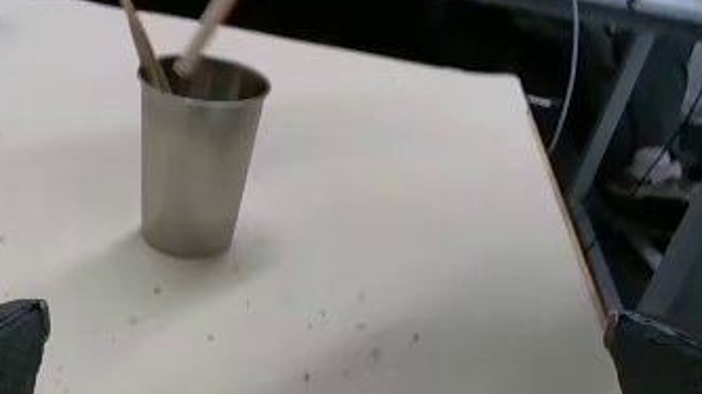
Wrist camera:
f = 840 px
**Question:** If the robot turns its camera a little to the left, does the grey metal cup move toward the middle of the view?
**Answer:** Yes

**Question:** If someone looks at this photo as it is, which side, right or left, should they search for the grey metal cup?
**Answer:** Left

